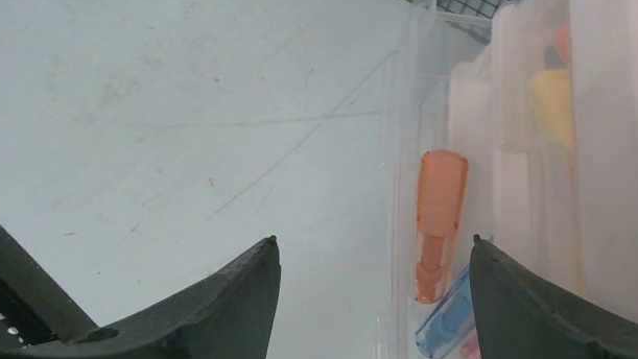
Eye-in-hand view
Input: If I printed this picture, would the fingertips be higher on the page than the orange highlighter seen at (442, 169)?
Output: no
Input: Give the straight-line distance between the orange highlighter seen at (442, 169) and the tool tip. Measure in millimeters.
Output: 118 mm
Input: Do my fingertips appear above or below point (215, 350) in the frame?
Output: above
